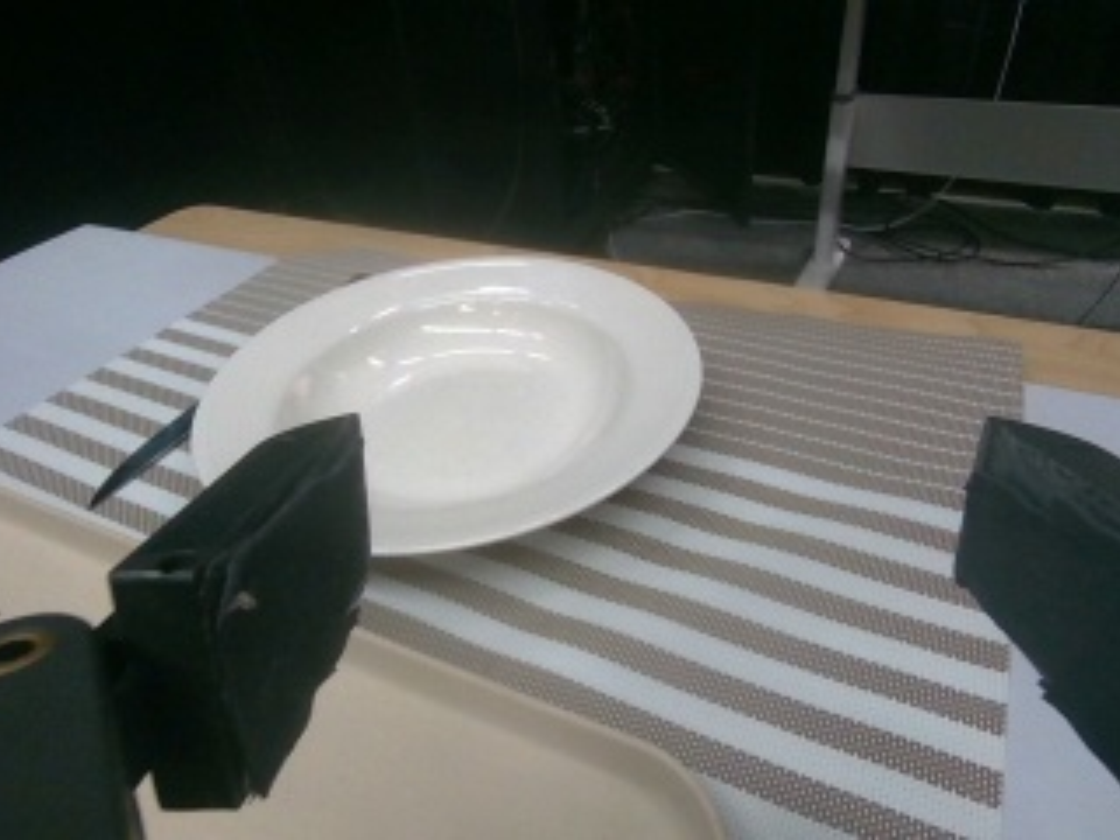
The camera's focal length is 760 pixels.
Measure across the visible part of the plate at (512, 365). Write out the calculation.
Physical size ≈ 20.6 cm
Opposite edges: (194, 456), (698, 355)
Size in pixels = √((698 − 194)² + (456 − 355)²) = 514 px
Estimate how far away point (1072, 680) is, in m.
0.077
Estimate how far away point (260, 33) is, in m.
1.402
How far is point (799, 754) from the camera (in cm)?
21.9
